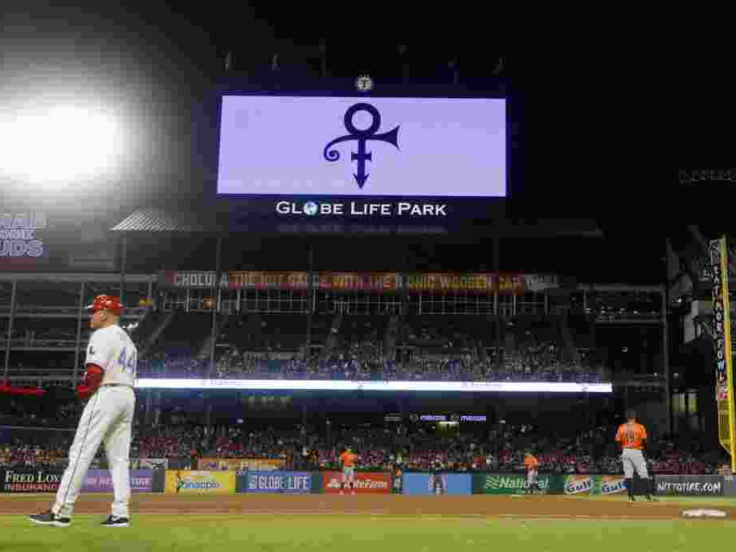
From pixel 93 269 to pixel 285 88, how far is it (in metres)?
21.2

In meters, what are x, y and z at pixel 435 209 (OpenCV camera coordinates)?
(3.06, -3.04, 35.67)

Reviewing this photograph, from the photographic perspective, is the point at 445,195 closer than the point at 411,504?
No

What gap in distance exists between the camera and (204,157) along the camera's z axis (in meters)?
37.5

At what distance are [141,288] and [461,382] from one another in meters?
24.6

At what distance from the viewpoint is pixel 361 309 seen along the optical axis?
46.7 metres

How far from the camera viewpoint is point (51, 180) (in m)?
39.5

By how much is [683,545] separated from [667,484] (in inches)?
890

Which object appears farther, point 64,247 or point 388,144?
point 64,247

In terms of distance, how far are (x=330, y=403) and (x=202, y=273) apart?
38.3 ft

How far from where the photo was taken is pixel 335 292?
155 ft

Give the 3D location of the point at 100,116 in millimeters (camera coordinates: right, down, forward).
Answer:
(-11957, -7156, 34811)

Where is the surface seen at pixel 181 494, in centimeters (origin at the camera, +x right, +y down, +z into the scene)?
(-646, 756, 2693)

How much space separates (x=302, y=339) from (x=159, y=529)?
36.4 meters

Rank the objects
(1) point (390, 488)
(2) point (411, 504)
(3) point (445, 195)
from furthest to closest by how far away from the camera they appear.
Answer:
(3) point (445, 195) → (1) point (390, 488) → (2) point (411, 504)

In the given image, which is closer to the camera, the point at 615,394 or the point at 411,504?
the point at 411,504

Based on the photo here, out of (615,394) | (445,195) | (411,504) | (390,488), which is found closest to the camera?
(411,504)

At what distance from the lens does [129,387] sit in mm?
7649

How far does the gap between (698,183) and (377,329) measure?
18815mm

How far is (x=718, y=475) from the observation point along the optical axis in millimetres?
27574

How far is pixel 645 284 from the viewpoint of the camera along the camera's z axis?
154 feet

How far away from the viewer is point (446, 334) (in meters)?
44.1

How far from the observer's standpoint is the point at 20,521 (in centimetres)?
802
